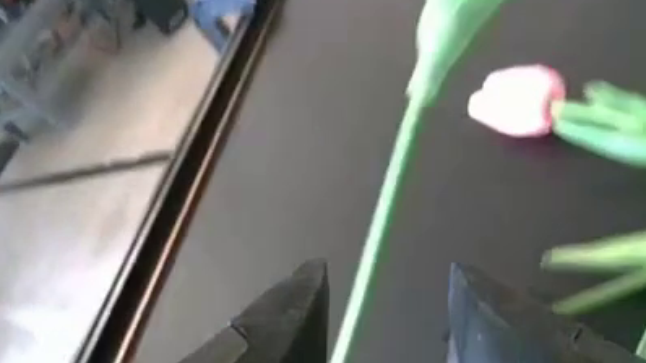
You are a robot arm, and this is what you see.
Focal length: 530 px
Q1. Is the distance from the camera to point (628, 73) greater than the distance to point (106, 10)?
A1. No.

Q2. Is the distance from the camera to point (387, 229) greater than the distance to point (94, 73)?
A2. No.

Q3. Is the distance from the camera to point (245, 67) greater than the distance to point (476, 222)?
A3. Yes.

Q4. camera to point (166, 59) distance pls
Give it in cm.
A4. 322

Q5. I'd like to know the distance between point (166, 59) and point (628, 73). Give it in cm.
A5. 322

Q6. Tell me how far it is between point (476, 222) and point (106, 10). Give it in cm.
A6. 419

